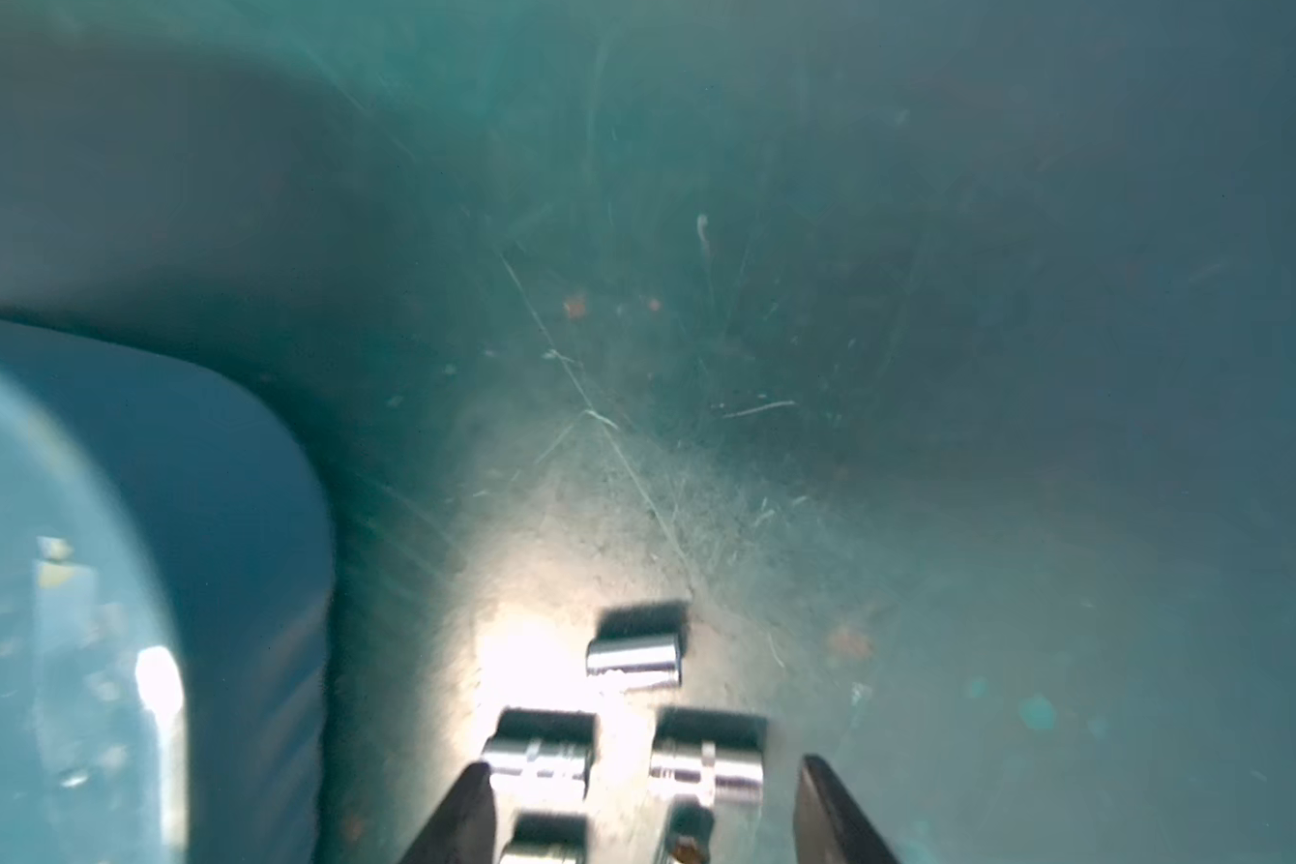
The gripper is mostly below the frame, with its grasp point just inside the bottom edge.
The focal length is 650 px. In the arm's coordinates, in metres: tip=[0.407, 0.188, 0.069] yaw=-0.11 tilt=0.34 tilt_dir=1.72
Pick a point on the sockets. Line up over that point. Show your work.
Sockets: at (633, 657)
Where the gripper would land: (653, 660)
Error right in the picture ≈ -0.005 m
Error up in the picture ≈ 0.000 m
Picture right, in the arm's axes = (cos(yaw), sin(yaw)) = (cos(-0.11), sin(-0.11)) = (0.994, -0.110)
Picture up, in the arm's axes = (-sin(yaw), cos(yaw)) = (0.110, 0.994)
Move = error right × picture right + error up × picture up = -0.005 × (0.994, -0.110) + 0.000 × (0.110, 0.994) = (-0.005, 0.001) m
Goal = tip + move = (0.407, 0.188) + (-0.005, 0.001) = (0.402, 0.189) m
Distance to move = √((-0.005)² + 0.001²) = 0.005 m
Already lined up (within 0.02 m)? 0.005 < 0.02, so yes
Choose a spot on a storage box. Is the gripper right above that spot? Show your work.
Storage box: at (245, 535)
Where the gripper would land: (653, 660)
Error right in the picture ≈ -0.071 m
Error up in the picture ≈ 0.034 m
Picture right, in the arm's axes = (cos(yaw), sin(yaw)) = (cos(-0.11), sin(-0.11)) = (0.994, -0.110)
Picture up, in the arm's axes = (-sin(yaw), cos(yaw)) = (0.110, 0.994)
Move = error right × picture right + error up × picture up = -0.071 × (0.994, -0.110) + 0.034 × (0.110, 0.994) = (-0.067, 0.042) m
Goal = tip + move = (0.407, 0.188) + (-0.067, 0.042) = (0.340, 0.230) m
Distance to move = √((-0.067)² + 0.042²) = 0.079 m
Lined up (within 0.02 m)? 0.079 ≥ 0.02, so no
